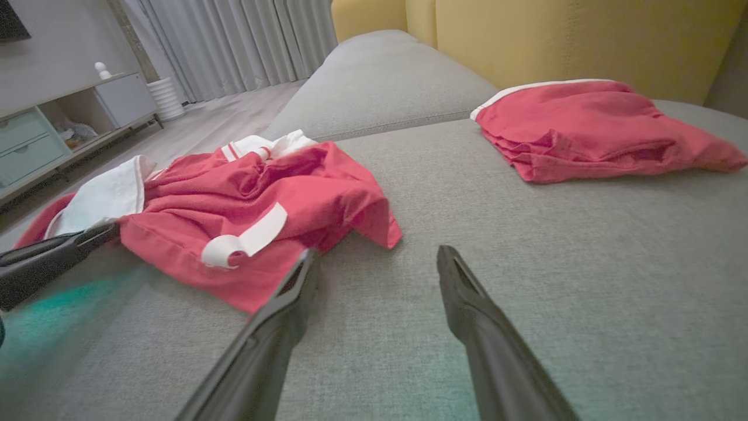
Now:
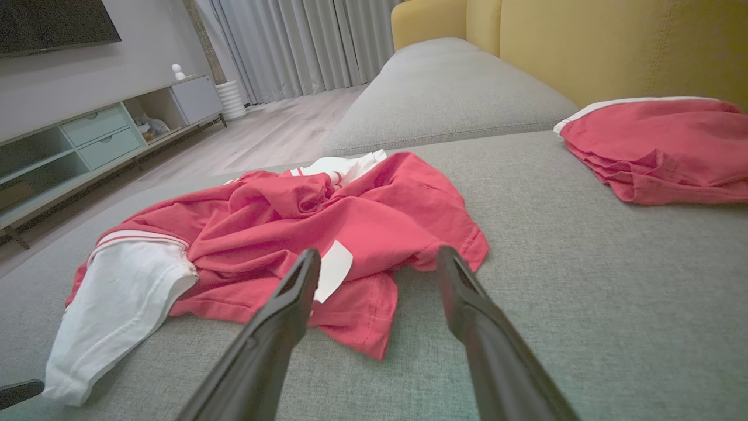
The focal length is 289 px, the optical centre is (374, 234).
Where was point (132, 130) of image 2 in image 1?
[52, 138]
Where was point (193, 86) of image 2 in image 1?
[121, 86]
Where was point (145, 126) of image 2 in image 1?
[68, 132]
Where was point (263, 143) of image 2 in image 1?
[204, 144]
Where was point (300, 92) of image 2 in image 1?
[243, 88]
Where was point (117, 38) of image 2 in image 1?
[25, 35]
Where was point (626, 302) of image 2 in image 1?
[519, 276]
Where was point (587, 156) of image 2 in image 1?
[497, 141]
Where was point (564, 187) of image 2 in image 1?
[475, 171]
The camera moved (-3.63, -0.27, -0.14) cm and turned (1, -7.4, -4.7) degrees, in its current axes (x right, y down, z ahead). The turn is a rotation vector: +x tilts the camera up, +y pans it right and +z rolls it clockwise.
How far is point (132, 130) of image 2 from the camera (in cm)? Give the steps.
Match in image 1: (52, 138)
Lens distortion: too large to triangulate
Depth ~ 188.4 cm
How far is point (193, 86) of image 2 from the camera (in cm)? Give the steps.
Match in image 1: (121, 86)
Lens distortion: too large to triangulate
Depth ~ 241.5 cm
